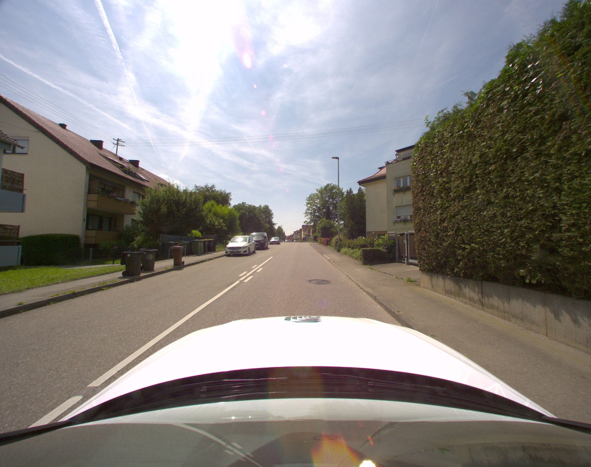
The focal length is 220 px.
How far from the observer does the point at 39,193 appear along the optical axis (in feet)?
52.7

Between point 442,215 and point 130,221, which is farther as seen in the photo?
point 130,221

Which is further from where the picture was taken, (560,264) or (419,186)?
(419,186)

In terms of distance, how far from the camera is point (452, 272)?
4.57m

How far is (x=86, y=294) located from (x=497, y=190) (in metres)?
9.22

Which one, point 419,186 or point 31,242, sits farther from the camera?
point 31,242

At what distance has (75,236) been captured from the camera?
15326 millimetres

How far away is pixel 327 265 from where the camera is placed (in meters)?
10.8

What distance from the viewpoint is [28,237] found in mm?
14138

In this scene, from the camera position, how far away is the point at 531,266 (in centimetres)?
293

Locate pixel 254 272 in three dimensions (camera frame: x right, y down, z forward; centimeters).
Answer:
(-180, 158, 872)

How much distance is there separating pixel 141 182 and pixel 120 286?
1978 centimetres

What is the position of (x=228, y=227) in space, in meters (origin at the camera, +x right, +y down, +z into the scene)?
(-11.50, -0.68, 35.90)

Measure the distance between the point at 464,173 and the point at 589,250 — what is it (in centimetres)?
193

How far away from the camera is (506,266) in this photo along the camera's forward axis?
3.34 meters

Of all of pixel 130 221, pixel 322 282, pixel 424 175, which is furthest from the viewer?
pixel 130 221

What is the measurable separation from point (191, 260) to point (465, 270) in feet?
41.6

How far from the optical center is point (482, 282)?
152 inches

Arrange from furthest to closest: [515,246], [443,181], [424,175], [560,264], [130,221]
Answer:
[130,221]
[424,175]
[443,181]
[515,246]
[560,264]

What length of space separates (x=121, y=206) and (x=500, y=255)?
77.5 feet

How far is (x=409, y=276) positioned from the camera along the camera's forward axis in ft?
22.4

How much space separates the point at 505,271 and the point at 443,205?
63.7 inches

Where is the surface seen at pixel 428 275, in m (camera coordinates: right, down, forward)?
(3.19, 1.06, 5.47)
